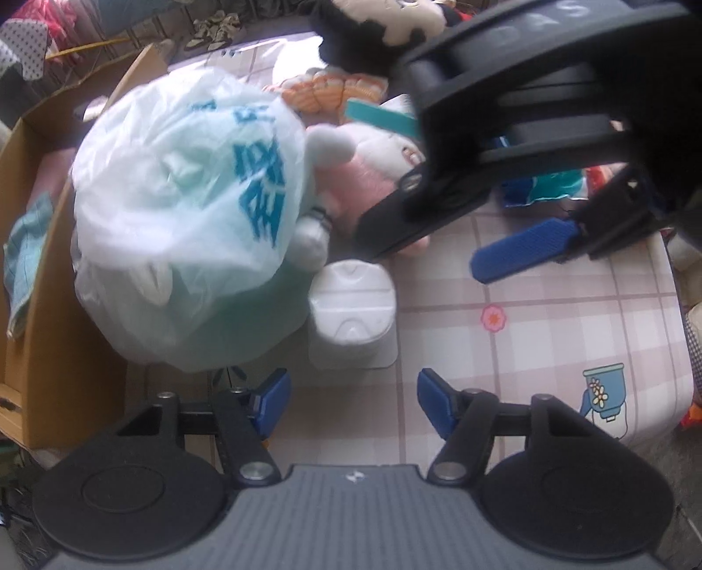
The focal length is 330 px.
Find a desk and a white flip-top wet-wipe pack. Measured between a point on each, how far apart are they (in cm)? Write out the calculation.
Desk: at (548, 307), depth ≈ 23.2 cm
White flip-top wet-wipe pack: at (351, 311), depth ≈ 17.3 cm
Gap across the image ≈ 15.9 cm
Depth gap = 23.2 − 17.3 = 5.9 cm
Distance = √(gap across the image² + depth gap²) = √(15.9² + 5.9²) = 17.0 cm
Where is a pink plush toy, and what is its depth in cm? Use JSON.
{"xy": [363, 175], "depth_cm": 17.6}
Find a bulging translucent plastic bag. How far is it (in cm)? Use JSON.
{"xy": [184, 228], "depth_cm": 10.9}
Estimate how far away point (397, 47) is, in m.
0.227
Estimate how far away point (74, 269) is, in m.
0.171
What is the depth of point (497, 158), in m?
0.069
